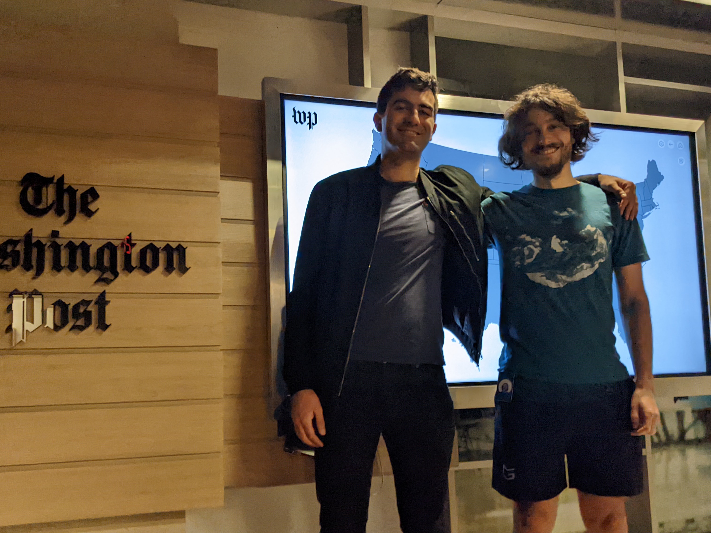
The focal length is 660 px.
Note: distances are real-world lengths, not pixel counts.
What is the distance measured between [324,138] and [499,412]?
1023mm

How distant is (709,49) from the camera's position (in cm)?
290

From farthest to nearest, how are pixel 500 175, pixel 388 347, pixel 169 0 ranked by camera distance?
pixel 500 175 → pixel 169 0 → pixel 388 347

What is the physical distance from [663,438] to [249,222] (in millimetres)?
2007

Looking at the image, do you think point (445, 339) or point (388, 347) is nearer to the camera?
point (388, 347)

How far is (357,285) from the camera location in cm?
157

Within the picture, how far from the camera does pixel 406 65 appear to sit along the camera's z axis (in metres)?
2.60

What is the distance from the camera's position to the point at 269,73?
241 cm

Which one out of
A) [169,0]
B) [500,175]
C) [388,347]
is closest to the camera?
[388,347]

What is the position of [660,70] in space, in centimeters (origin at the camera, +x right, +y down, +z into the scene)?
(138, -88, 300)

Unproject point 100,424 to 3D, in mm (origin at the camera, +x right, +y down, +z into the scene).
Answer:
(-659, 409, 1709)

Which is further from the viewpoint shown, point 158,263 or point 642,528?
point 642,528

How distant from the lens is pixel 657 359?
2491 millimetres

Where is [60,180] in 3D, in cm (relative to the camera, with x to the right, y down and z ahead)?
(-77, -22, 174)

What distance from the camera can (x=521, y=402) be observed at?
1.66 metres

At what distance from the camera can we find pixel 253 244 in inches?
80.1

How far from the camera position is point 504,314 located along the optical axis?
1.77 metres

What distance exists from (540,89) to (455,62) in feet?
2.98

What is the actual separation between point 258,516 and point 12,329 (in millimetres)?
1035

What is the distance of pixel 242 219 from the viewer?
2.03 meters

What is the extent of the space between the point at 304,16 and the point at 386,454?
1.59 metres

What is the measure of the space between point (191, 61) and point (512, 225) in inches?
39.8
